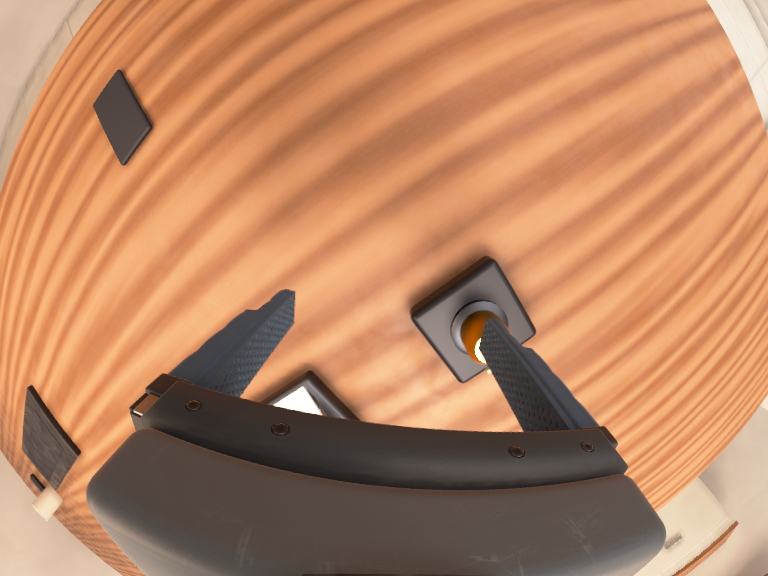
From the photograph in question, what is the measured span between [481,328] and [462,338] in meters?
0.026

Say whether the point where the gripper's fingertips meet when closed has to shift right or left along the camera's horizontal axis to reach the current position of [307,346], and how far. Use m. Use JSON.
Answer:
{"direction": "left", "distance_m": 0.080}

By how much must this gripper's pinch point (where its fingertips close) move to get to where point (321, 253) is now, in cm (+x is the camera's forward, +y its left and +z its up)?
(6.9, 6.0, 5.3)

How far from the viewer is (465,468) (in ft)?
0.201

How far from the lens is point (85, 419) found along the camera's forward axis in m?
0.365

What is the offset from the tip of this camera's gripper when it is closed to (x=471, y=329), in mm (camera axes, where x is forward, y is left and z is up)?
(27, -64, -10)

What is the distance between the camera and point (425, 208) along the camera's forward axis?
0.264 metres

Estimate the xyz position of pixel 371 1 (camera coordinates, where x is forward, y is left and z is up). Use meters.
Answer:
(0.208, 0.012, 0.270)

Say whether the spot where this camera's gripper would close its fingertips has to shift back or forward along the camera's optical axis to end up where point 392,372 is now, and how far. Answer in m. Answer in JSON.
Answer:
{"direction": "forward", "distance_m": 0.101}

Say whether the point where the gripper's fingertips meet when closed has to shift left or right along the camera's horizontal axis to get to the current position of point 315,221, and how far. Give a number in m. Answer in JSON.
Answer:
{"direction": "left", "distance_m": 0.064}

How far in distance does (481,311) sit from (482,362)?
0.141 ft

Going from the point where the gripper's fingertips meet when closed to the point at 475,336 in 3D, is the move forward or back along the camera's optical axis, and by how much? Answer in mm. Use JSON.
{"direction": "forward", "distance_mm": 21}

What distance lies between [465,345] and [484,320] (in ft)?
0.082

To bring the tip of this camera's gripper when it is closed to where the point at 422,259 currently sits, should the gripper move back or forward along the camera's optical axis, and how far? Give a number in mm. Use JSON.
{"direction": "forward", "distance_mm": 69}

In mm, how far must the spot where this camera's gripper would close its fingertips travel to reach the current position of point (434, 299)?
69

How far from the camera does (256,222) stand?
10.59 inches

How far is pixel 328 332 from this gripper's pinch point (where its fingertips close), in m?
0.109

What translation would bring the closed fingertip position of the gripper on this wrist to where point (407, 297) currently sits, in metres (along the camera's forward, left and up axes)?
(0.079, -0.018, 0.014)

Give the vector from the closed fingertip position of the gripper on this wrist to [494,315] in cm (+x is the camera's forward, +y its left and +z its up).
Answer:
(3.7, -8.6, 0.0)

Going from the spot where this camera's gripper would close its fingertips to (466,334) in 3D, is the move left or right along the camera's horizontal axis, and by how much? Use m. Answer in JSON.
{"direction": "right", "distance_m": 0.061}
